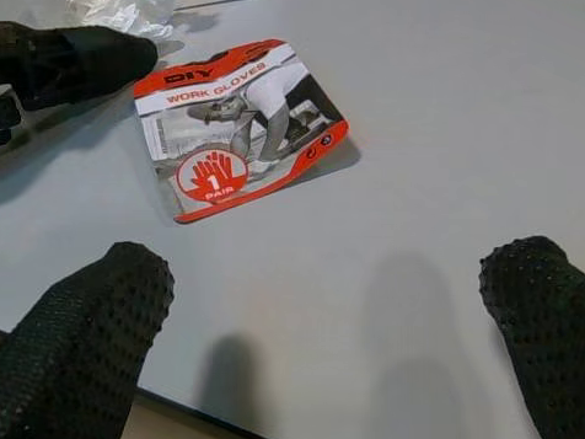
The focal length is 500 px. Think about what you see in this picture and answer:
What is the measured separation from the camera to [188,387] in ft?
0.433

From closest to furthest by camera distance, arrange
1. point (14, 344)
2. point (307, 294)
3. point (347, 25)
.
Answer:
point (14, 344)
point (307, 294)
point (347, 25)

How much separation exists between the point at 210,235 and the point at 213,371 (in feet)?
0.163

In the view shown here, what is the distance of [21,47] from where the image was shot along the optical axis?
19.0 centimetres

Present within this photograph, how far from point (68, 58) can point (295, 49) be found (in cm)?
10.4

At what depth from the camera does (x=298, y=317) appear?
0.463 ft

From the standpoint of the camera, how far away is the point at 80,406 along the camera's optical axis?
6.6 cm

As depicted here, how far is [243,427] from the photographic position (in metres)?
0.123

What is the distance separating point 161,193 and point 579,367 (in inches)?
5.89

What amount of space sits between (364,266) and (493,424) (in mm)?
55

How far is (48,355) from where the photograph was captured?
6.2cm

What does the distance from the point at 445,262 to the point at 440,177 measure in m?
0.037

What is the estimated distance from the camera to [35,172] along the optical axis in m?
0.205

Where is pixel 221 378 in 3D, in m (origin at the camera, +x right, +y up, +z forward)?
(-0.019, -0.043, 0.133)

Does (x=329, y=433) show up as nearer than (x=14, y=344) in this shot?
No

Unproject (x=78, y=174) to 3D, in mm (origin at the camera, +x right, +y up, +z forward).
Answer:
(-87, 18, 200)

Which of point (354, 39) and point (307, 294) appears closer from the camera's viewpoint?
point (307, 294)

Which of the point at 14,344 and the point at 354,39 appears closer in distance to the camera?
the point at 14,344

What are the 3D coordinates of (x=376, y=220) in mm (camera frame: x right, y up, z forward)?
(28, 0, 161)

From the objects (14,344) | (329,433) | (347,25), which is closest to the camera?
(14,344)

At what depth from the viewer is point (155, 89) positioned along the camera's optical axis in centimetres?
21.1

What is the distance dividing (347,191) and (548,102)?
88mm

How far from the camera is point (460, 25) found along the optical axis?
23.5 cm
